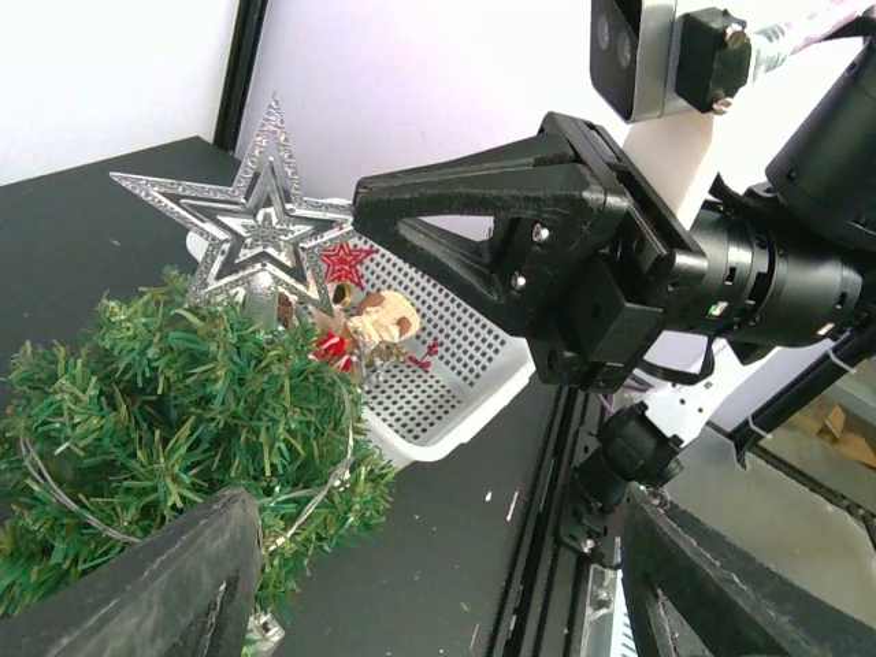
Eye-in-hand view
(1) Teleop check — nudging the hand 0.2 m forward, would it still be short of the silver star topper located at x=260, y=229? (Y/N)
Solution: N
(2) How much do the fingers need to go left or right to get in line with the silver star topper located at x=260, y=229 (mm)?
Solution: 65 mm to the left
